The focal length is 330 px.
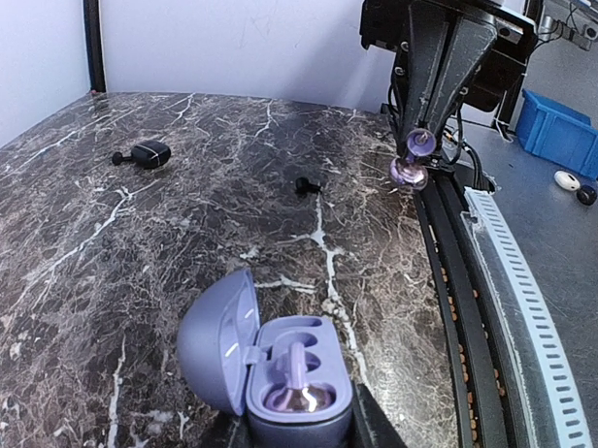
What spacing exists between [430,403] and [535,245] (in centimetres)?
26.6

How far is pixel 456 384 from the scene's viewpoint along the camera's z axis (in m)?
0.206

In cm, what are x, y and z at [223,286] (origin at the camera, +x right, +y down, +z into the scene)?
(-2.3, 1.9, 10.0)

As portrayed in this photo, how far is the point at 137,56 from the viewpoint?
0.685 m

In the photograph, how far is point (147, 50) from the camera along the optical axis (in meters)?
0.676

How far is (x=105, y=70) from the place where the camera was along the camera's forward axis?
27.97 inches

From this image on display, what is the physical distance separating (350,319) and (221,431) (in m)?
0.193

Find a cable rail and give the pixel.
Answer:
(536,315)

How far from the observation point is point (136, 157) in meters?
0.392

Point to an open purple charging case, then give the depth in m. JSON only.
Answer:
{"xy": [282, 365], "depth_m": 0.084}

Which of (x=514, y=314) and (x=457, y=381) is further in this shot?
(x=514, y=314)

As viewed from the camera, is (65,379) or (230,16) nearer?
(65,379)

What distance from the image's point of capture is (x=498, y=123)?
667 mm

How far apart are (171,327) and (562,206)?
0.574 metres

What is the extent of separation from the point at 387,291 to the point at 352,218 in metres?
0.102

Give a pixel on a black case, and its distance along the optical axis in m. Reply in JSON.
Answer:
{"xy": [150, 153], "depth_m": 0.390}

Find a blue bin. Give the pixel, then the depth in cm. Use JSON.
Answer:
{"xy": [565, 138], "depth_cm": 53.5}

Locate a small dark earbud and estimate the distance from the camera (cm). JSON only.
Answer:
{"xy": [303, 184], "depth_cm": 38.0}

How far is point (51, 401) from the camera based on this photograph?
159 millimetres

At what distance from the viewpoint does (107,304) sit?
232 mm

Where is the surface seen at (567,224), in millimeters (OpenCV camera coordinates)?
(403, 1, 388)

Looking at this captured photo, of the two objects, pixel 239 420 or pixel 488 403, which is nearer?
pixel 239 420
